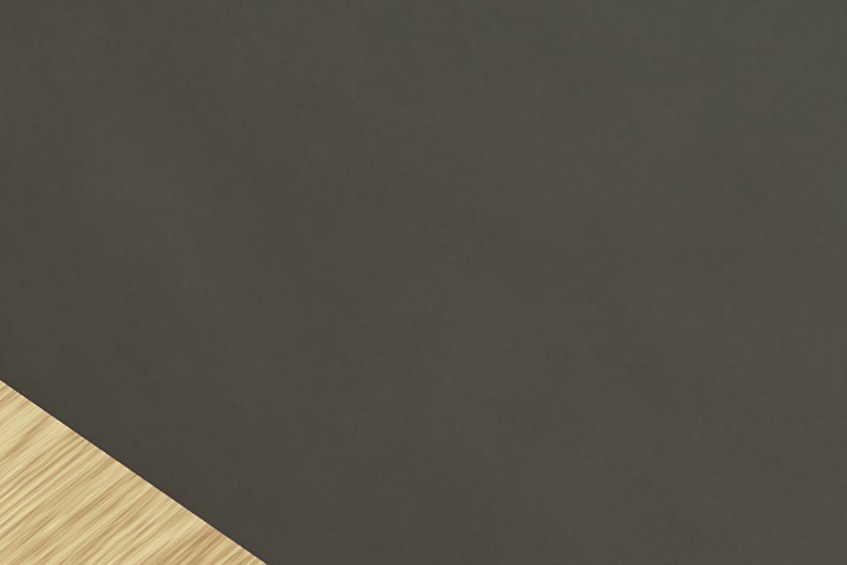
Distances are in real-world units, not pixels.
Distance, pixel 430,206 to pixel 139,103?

approx. 7.4 centimetres

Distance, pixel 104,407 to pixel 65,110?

approx. 8.5 centimetres

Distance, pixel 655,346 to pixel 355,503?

approx. 10.8 centimetres

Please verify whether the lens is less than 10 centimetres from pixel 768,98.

nope

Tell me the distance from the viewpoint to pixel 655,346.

approx. 32.2 centimetres

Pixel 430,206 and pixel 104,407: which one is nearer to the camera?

pixel 430,206

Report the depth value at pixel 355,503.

approx. 41.1 centimetres

